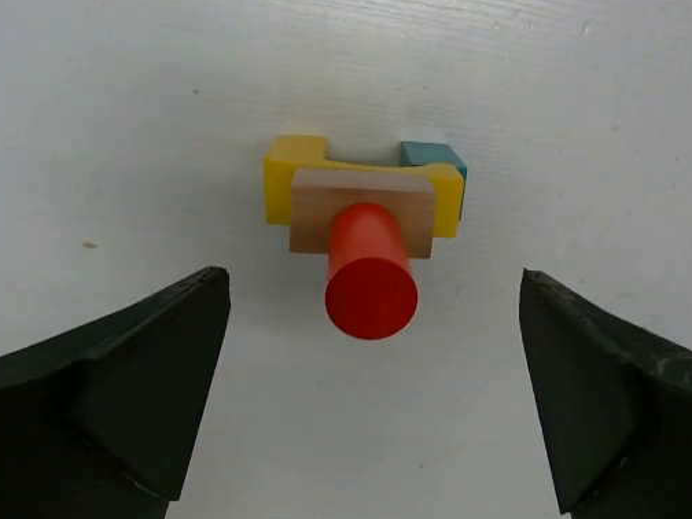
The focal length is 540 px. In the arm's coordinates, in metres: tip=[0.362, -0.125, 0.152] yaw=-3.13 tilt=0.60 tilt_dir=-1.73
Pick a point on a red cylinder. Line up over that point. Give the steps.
Red cylinder: pixel (371, 297)
Spot straight below the gripper: (371, 281)
Offset right in the image ~ 0.000 m
Offset up in the image ~ 0.000 m
Image right, in the arm's axes = (cos(yaw), sin(yaw)) = (cos(-3.13), sin(-3.13)) = (-1.000, -0.012)
Image up, in the arm's axes = (-sin(yaw), cos(yaw)) = (0.012, -1.000)
Move = offset right * image right + offset up * image up = 0.000 * (-1.000, -0.012) + 0.000 * (0.012, -1.000) = (0.000, 0.000) m
Target = tip + move = (0.362, -0.125) + (0.000, 0.000) = (0.362, -0.125) m
Distance to move = sqrt(0.000**2 + 0.000**2) = 0.000 m
Lined up before moving (within 0.02 m)? 0.000 < 0.02, so yes
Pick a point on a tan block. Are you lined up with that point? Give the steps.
Tan block: pixel (323, 194)
Spot straight below the gripper: (371, 281)
Offset right in the image ~ -0.013 m
Offset up in the image ~ 0.015 m
Image right, in the arm's axes = (cos(yaw), sin(yaw)) = (cos(-3.13), sin(-3.13)) = (-1.000, -0.012)
Image up, in the arm's axes = (-sin(yaw), cos(yaw)) = (0.012, -1.000)
Move = offset right * image right + offset up * image up = -0.013 * (-1.000, -0.012) + 0.015 * (0.012, -1.000) = (0.013, -0.015) m
Target = tip + move = (0.362, -0.125) + (0.013, -0.015) = (0.375, -0.140) m
Distance to move = sqrt(0.013**2 + (-0.015)**2) = 0.01985 m
Lined up (within 0.02 m)? 0.01985 < 0.02, so yes
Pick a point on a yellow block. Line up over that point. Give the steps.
Yellow block: pixel (293, 153)
Spot straight below the gripper: (371, 281)
Offset right in the image ~ -0.027 m
Offset up in the image ~ 0.019 m
Image right, in the arm's axes = (cos(yaw), sin(yaw)) = (cos(-3.13), sin(-3.13)) = (-1.000, -0.012)
Image up, in the arm's axes = (-sin(yaw), cos(yaw)) = (0.012, -1.000)
Move = offset right * image right + offset up * image up = -0.027 * (-1.000, -0.012) + 0.019 * (0.012, -1.000) = (0.027, -0.019) m
Target = tip + move = (0.362, -0.125) + (0.027, -0.019) = (0.389, -0.144) m
Distance to move = sqrt(0.027**2 + (-0.019)**2) = 0.033 m
Lined up before moving (within 0.02 m)? 0.033 >= 0.02, so no
